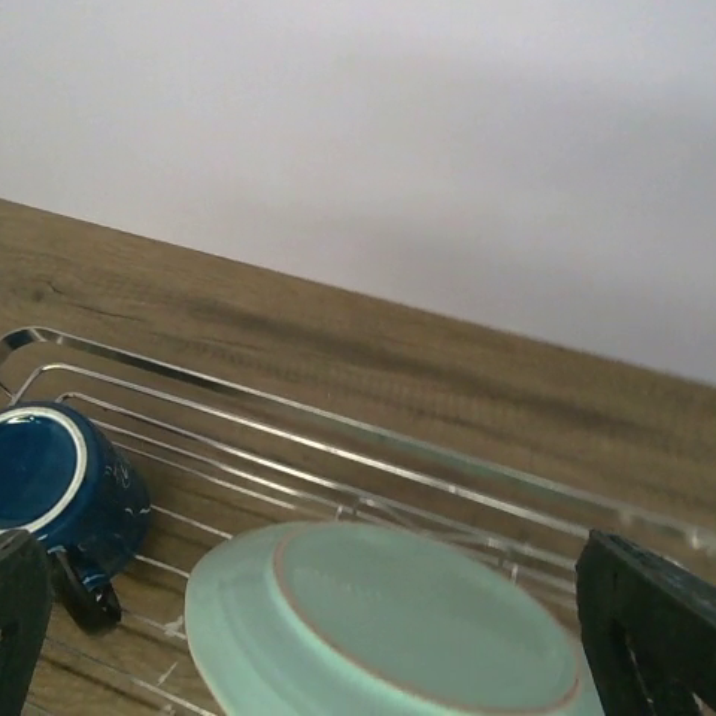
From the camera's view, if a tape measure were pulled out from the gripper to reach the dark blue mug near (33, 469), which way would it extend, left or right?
left
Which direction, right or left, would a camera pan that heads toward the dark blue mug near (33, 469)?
left
